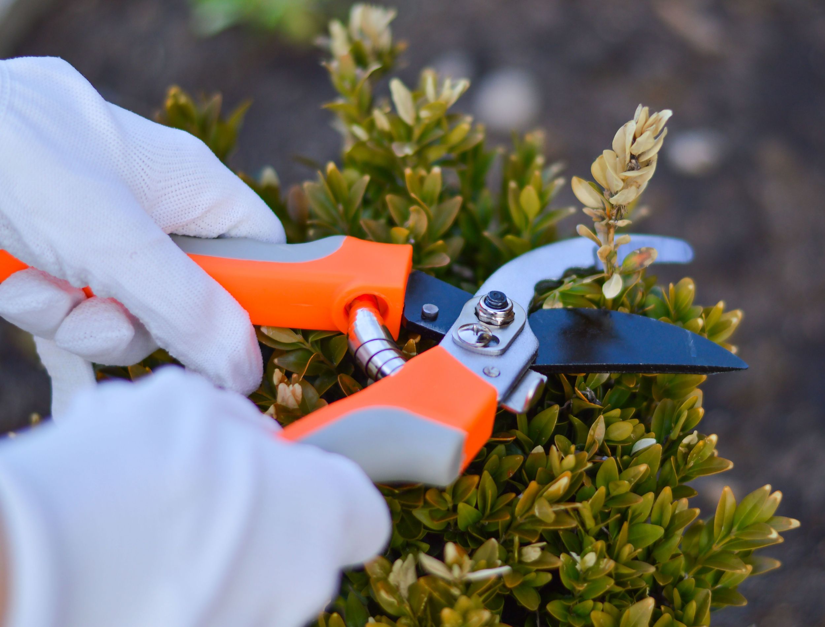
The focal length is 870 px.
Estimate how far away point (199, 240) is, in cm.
23.5
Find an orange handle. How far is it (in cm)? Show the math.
Position in the image: (408, 422)
Edge pixels: (281, 436), (496, 406)
Size in the image = sqrt((496 - 281)^2 + (436 - 406)^2) = 217 px
Physical size ≈ 4.9 cm
Depth = focal length * physical size / size in the image = 870 * 4.9 / 217 = 19.6 cm
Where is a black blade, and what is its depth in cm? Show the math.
Position in the image: (622, 345)
Edge pixels: (533, 332), (746, 365)
Size in the image = sqrt((746 - 533)^2 + (365 - 332)^2) = 216 px
Physical size ≈ 5.5 cm
Depth = focal length * physical size / size in the image = 870 * 5.5 / 216 = 22.2 cm
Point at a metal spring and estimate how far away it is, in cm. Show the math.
Position in the image: (372, 340)
Edge pixels: (357, 298), (386, 375)
Size in the image = sqrt((386 - 357)^2 + (375 - 298)^2) = 82 px
Physical size ≈ 2.1 cm
Depth = focal length * physical size / size in the image = 870 * 2.1 / 82 = 22.3 cm
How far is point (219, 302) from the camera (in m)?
0.222
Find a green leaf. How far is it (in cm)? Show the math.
Position in the image: (724, 514)
Edge pixels: (717, 541), (729, 487)
Size in the image = sqrt((729 - 717)^2 + (541 - 487)^2) = 55 px
Physical size ≈ 1.4 cm
Depth = focal length * physical size / size in the image = 870 * 1.4 / 55 = 22.1 cm
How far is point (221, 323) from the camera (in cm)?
22.3
